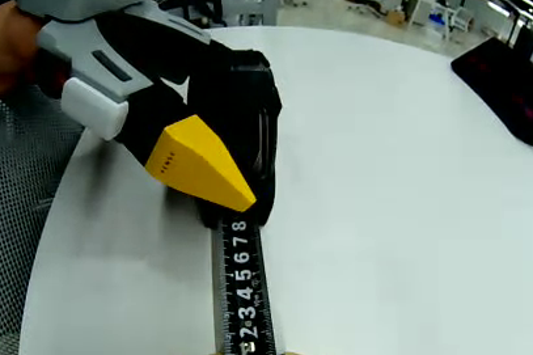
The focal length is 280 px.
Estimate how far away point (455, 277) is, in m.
0.15
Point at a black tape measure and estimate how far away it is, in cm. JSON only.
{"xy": [242, 301], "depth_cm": 13.4}
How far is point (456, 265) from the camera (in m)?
0.15
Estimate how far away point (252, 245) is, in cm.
15.3
